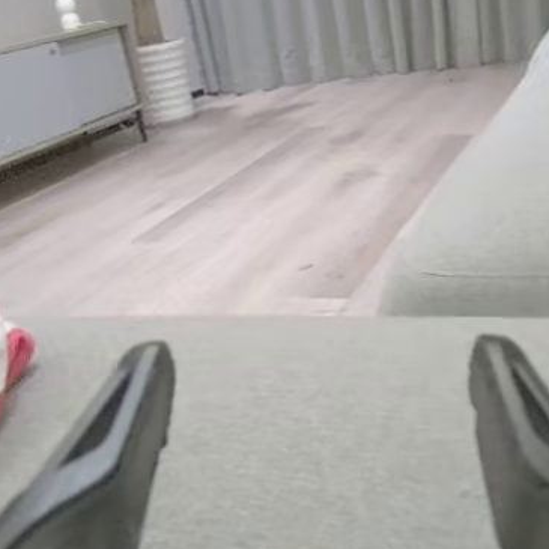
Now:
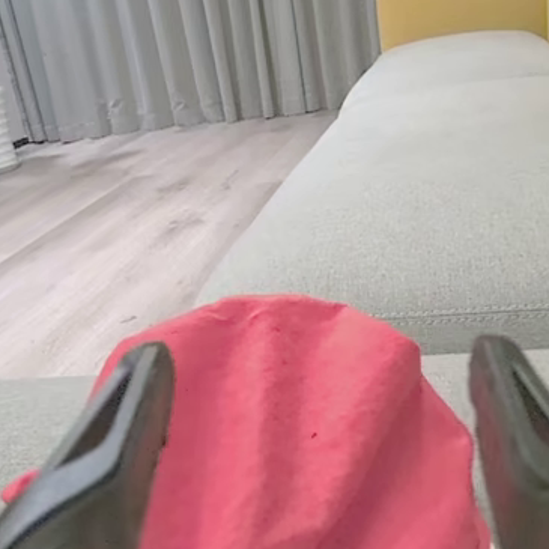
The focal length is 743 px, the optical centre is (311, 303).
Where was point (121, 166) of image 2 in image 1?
[293, 117]
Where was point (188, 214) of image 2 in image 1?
[362, 166]
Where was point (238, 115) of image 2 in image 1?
[410, 66]
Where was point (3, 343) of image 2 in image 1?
[187, 284]
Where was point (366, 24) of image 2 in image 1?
out of view
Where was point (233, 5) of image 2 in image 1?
out of view
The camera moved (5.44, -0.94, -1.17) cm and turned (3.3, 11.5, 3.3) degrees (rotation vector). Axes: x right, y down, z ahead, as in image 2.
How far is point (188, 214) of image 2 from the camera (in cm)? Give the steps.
In image 1: (362, 166)
Lens distortion: small
Without the rotation = (362, 166) rotated by (-3.3, -11.5, -3.3) degrees = (206, 211)
Parallax in x = 206 - 188 = 18 px
Pixels from centre = 206 - 311 = -105 px
Depth = (focal length · move right - pixels from centre · move ahead) / parallax = (743 · 5.44 - (-105) · (-1.17)) / 18 = (4041.92 - 122.85) / 18 = 3919.07 / 18 = 217.7 cm
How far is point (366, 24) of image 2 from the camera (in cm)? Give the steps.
In image 1: out of view, so can't triangulate
Estimated depth ≈ 346.0 cm
